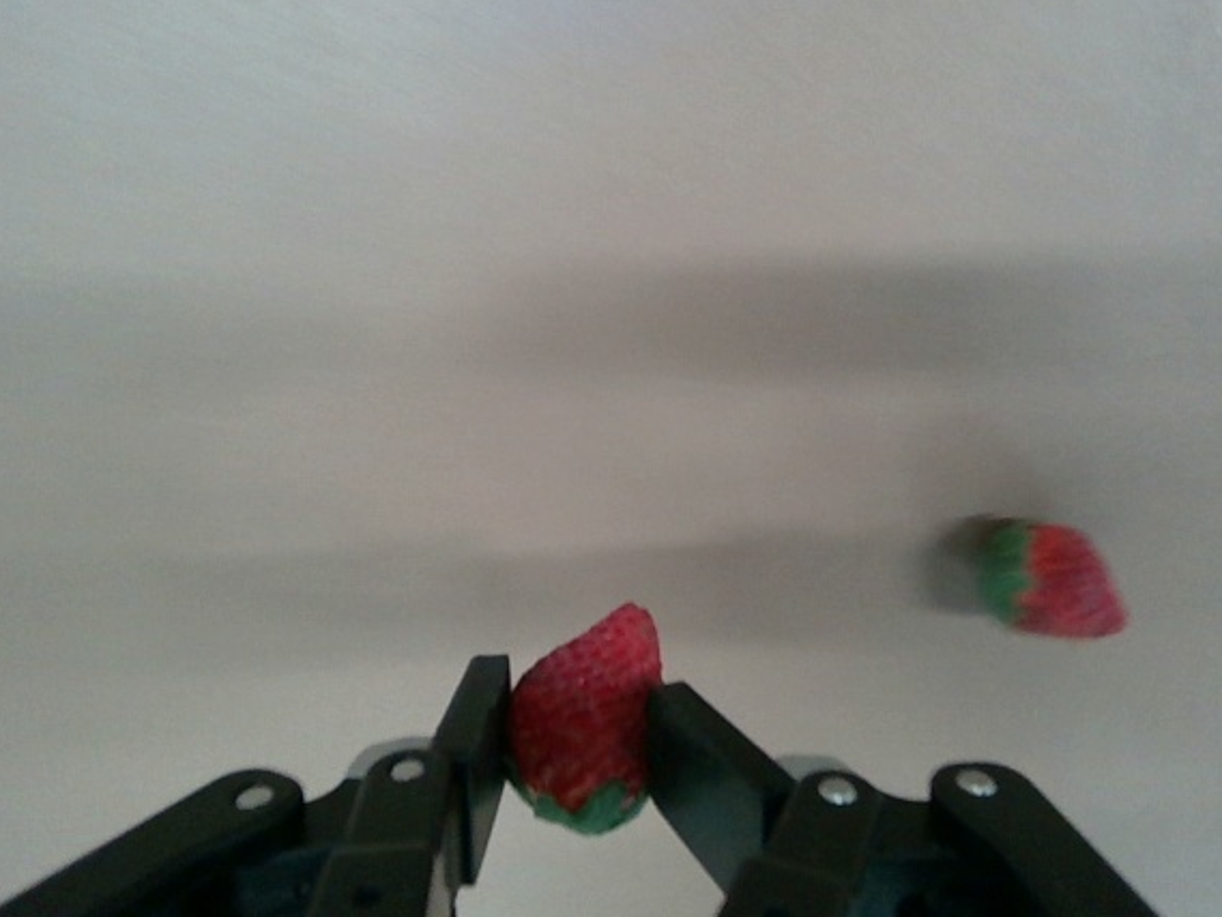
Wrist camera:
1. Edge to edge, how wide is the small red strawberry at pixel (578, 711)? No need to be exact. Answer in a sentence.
Side to side, the width of the small red strawberry at pixel (578, 711) is about 1 in.
